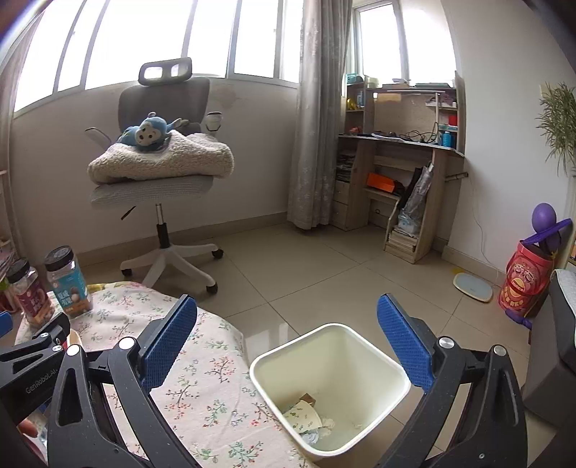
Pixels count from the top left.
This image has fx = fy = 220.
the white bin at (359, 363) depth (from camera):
39 centimeters
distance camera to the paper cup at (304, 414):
38 centimeters
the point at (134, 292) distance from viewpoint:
47 centimeters
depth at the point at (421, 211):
111 centimeters
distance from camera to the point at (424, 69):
113 centimeters
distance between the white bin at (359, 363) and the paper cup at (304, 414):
18 centimeters
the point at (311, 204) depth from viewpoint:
148 centimeters
